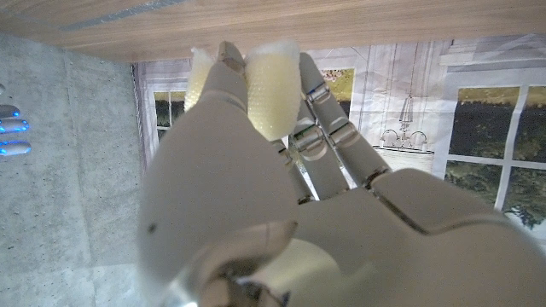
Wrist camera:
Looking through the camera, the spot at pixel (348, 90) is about 17 inches away.
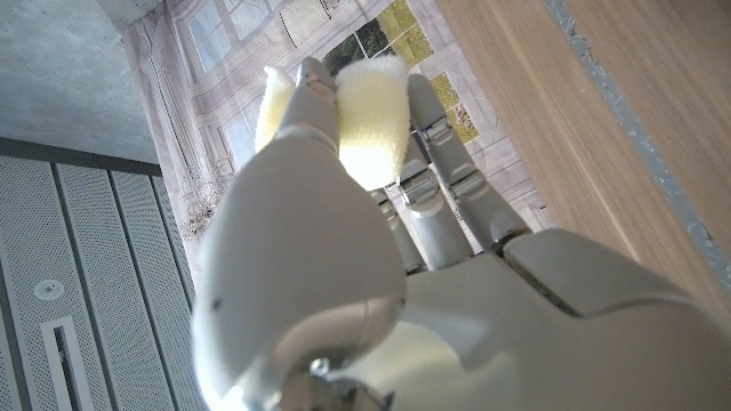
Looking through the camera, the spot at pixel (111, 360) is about 41 inches away.
